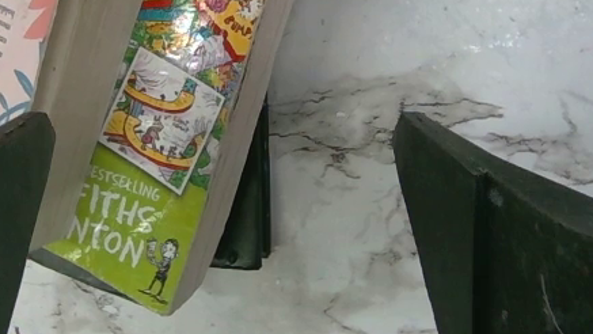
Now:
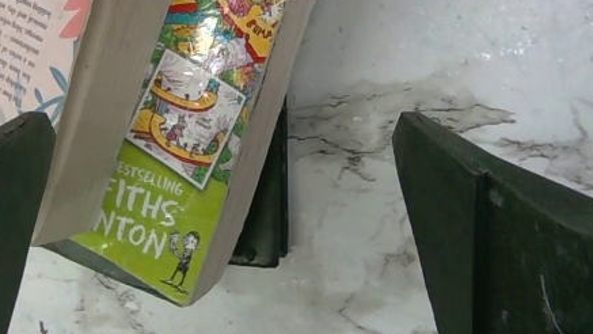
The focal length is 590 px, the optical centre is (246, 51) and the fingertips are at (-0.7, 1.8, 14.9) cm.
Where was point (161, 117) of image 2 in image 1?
[136, 119]
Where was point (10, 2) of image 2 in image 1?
out of view
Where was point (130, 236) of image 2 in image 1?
[106, 244]
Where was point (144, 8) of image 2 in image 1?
[115, 4]
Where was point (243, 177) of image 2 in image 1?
[223, 181]
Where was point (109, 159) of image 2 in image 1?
[82, 164]
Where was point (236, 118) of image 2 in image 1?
[215, 120]
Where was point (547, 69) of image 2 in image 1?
[536, 62]
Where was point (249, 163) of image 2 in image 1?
[228, 166]
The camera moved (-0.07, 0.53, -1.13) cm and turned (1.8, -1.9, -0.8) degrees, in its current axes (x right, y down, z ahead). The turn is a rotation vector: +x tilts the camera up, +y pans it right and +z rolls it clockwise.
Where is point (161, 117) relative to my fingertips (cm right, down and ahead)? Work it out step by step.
Same point in image 1: (136, 119)
Lens distortion: small
With the camera's turn undone = (136, 119) rotated by (-1.8, 1.9, 0.8) degrees = (155, 136)
Disparity in y = 136 − 117 = 19 px
Pixels from centre = 136 − 51 = 85 px
Depth = (focal length × move down − pixels from centre × move ahead) / disparity = (590 × 0.53 − 85 × (-1.13)) / 19 = (312.7 − (-96.05)) / 19 = 408.75 / 19 = 21.5 cm
Right of the camera = (x − centre x) × depth / focal length = (161 − 246) × 21.5 / 590 = -3.1 cm
Down from the camera = (y − centre y) × depth / focal length = (117 − 51) × 21.5 / 590 = 2.4 cm
From the fingertips = (right, down, depth) − fingertips = (-3.1, 2.4, 21.5) − (-0.7, 1.8, 14.9) = (-2.4, 0.6, 6.6) cm
Between the fingers? no
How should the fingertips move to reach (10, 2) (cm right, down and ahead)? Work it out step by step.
Same point in image 1: out of view, so can't triangulate
Depth by eye ≈ 20.8 cm
Right of the camera = (x − centre x) × depth / focal length = (10 − 246) × 20.8 / 590 = -8.3 cm
Down from the camera = (y − centre y) × depth / focal length = (2 − 51) × 20.8 / 590 = -1.7 cm
From the fingertips = (right, down, depth) − fingertips = (-8.3, -1.7, 20.8) − (-0.7, 1.8, 14.9) = (-7.6, -3.5, 5.9) cm
Between the fingers? no
